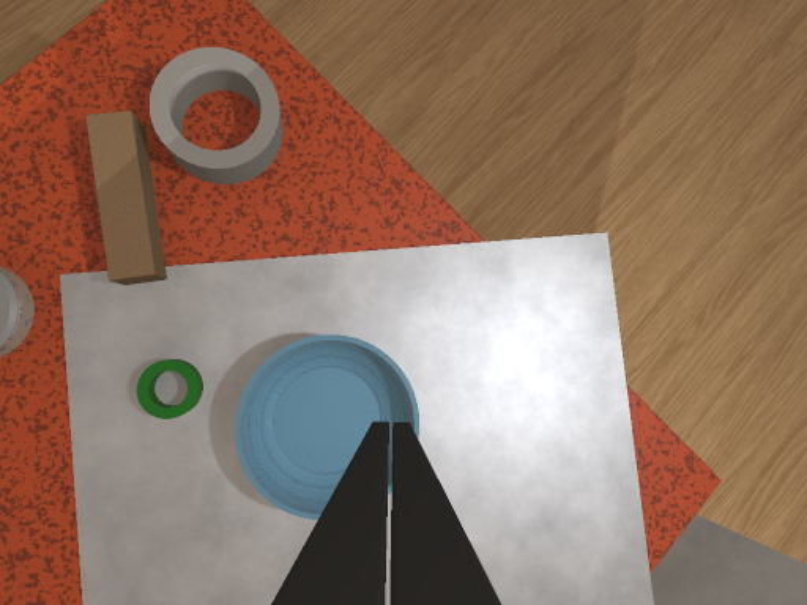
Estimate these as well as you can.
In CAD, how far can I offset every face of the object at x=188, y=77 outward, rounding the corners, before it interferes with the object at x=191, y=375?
Approx. 16.6 cm.

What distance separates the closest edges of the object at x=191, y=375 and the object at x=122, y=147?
Approx. 7.2 cm.

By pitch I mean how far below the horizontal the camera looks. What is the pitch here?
Approx. 80°.

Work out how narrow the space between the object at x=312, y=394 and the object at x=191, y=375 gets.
Approx. 4.2 cm.

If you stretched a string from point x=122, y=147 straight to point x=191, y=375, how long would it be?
Approx. 20.2 cm.

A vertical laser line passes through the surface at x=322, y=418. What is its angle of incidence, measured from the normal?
Approx. 0°.

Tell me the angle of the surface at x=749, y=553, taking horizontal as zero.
Approx. 90°.

